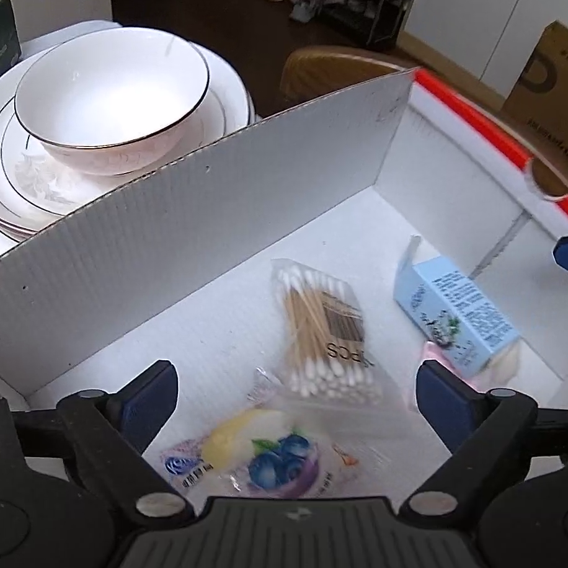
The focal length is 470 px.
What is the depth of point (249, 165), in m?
0.219
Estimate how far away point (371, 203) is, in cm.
33.0
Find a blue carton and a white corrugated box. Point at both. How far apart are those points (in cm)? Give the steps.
Blue carton: at (442, 301), depth ≈ 24.8 cm
White corrugated box: at (163, 267), depth ≈ 22.8 cm
Offset in the image plane ≈ 14.9 cm
Depth offset = 24.8 - 22.8 = 2.0 cm
Total distance = √(offset in the image plane² + depth offset²) = √(14.9² + 2.0²) = 15.0 cm
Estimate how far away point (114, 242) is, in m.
0.188
